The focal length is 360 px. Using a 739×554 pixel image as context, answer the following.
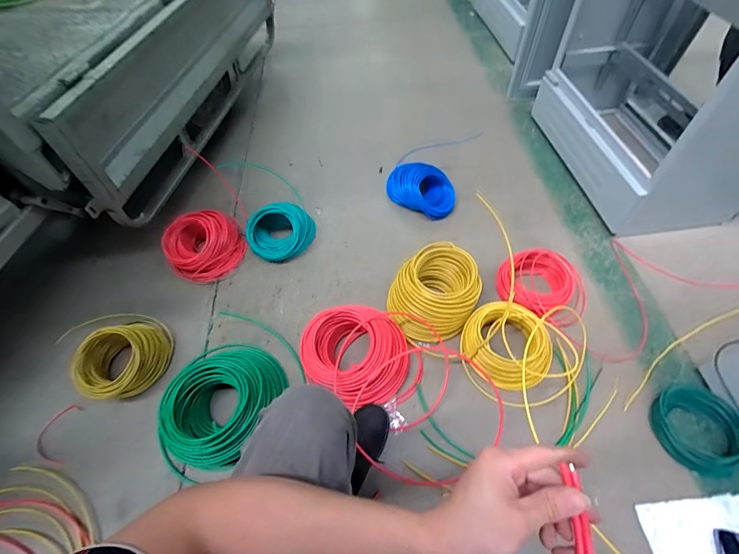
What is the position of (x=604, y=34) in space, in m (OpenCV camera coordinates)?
(0.829, -0.853, 1.263)

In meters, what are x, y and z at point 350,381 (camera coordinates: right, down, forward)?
(-0.043, 0.241, 0.826)

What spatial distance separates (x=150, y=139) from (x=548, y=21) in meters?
1.432

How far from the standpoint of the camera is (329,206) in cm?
125.7

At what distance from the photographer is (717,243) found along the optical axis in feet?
3.617

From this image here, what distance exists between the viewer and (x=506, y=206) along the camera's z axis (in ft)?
4.053

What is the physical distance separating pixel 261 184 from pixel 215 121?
0.306 meters

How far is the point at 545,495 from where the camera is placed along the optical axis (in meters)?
0.290

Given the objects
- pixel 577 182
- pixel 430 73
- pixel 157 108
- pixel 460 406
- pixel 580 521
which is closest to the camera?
pixel 580 521

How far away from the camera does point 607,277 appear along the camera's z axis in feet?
3.487

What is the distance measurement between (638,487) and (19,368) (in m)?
1.564

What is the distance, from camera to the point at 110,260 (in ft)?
3.774

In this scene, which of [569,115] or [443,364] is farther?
[569,115]

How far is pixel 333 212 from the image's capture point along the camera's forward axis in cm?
123.3

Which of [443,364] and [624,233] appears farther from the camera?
[624,233]

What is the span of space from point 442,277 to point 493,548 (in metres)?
0.786

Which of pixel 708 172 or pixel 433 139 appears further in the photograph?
pixel 433 139

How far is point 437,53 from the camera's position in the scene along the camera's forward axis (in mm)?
1991

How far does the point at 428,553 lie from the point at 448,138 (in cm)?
140.4

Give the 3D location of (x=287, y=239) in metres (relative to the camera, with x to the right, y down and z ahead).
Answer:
(-0.259, -0.119, 1.134)

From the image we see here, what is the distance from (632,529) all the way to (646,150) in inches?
49.81

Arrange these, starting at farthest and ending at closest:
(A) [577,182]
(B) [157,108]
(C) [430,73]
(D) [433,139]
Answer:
(C) [430,73], (D) [433,139], (A) [577,182], (B) [157,108]

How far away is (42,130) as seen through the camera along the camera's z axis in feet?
2.783
